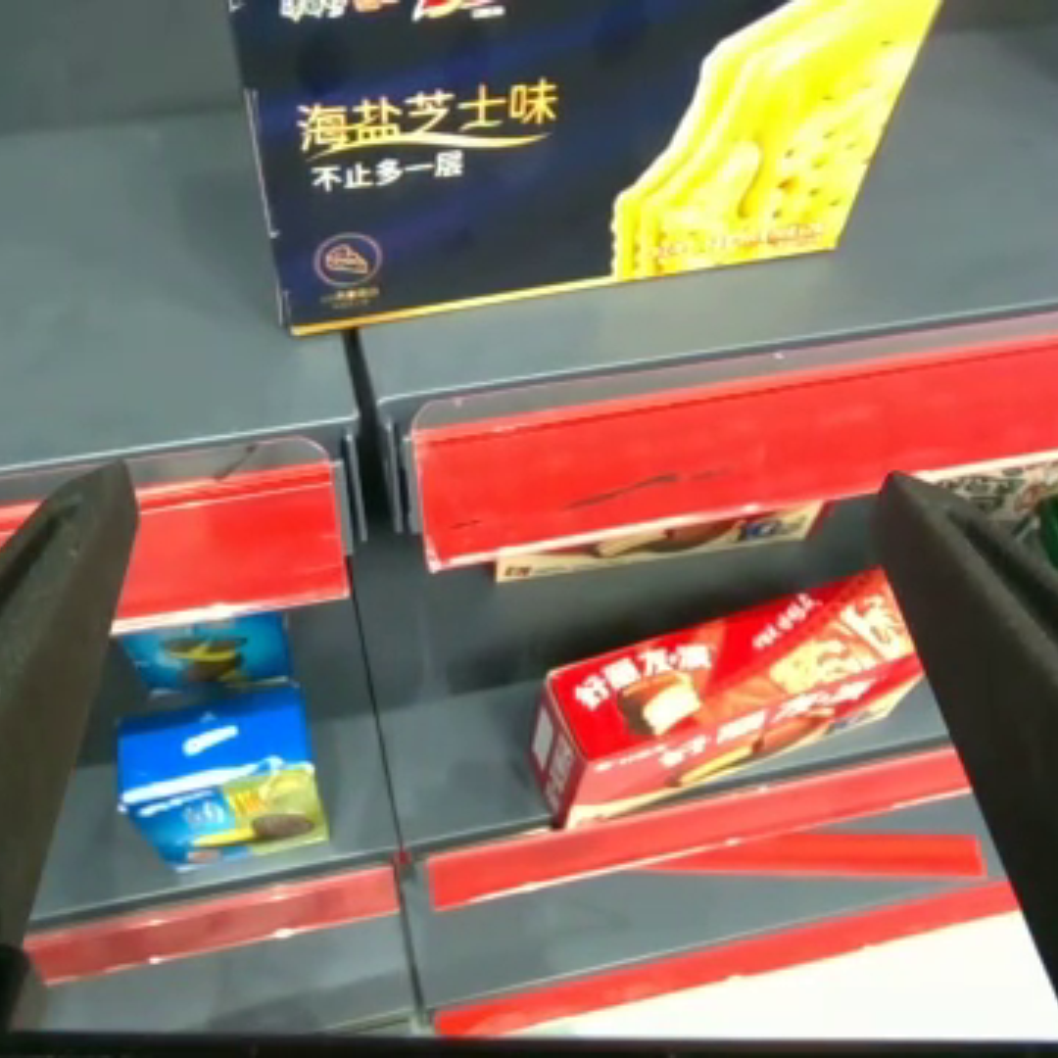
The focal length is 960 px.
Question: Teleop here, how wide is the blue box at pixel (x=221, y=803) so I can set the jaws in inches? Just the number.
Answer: 3.8

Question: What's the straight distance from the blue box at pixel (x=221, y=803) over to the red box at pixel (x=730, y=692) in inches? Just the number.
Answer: 11.0

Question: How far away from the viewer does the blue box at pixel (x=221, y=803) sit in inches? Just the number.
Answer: 19.7

